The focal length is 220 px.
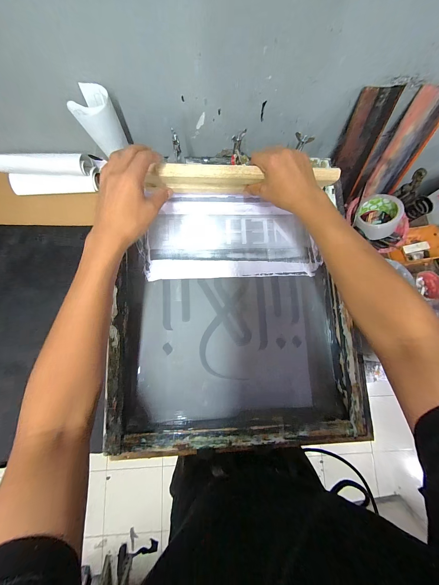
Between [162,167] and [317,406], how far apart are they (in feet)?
1.644

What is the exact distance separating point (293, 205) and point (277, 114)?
1.064 feet

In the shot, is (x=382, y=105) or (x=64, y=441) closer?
(x=64, y=441)

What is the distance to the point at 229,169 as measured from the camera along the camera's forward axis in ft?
1.204

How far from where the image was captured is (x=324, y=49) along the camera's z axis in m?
0.395

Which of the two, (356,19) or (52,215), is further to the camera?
(52,215)

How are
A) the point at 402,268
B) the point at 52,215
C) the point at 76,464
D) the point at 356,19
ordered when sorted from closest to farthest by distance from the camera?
the point at 76,464 < the point at 356,19 < the point at 402,268 < the point at 52,215

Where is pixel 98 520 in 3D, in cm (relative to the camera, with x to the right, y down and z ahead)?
(-62.0, 116.9, 111.9)

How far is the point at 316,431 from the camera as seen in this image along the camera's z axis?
0.382 metres

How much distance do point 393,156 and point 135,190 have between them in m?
0.647

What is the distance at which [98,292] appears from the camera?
275mm

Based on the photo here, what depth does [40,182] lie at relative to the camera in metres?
0.635

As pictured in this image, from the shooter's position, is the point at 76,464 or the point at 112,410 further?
the point at 112,410

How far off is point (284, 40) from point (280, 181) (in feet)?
0.910

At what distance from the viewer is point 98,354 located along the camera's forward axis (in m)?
0.280

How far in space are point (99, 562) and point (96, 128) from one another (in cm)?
182.4

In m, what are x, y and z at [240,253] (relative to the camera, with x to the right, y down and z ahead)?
(0.046, -0.083, 0.470)

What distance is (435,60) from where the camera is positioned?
0.415m

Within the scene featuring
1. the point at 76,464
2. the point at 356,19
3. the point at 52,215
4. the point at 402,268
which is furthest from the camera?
the point at 52,215

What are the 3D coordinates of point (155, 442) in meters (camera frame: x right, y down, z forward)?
(-0.108, 0.252, 0.368)

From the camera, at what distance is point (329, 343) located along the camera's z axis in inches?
17.47

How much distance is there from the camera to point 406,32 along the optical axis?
1.232ft

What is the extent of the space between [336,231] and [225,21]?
1.348 ft
